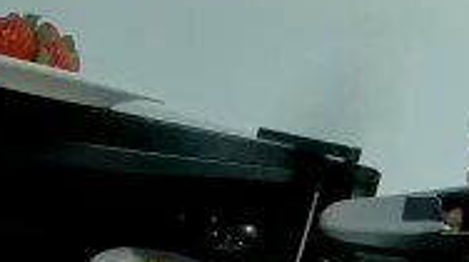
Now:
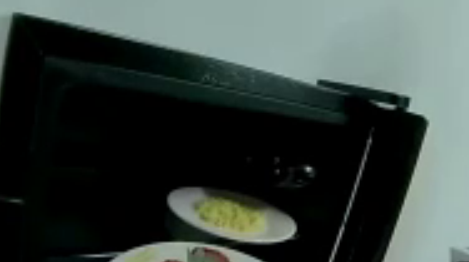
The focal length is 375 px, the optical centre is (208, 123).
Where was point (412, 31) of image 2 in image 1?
[348, 68]
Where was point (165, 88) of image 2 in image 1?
[70, 156]
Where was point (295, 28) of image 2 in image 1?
[231, 67]
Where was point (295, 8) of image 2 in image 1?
[231, 46]
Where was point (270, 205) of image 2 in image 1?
out of view
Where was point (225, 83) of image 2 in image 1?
[148, 145]
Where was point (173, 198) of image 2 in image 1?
out of view
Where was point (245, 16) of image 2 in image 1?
[179, 53]
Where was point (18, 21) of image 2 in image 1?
out of view
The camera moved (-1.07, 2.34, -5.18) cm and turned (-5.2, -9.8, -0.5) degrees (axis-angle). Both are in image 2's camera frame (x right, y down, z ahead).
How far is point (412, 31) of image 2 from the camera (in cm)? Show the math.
In image 1: (348, 68)
Lens distortion: too large to triangulate
Depth by eye ~ 108.5 cm
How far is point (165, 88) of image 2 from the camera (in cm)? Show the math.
In image 1: (70, 156)
Lens distortion: too large to triangulate
Depth by eye ~ 25.9 cm
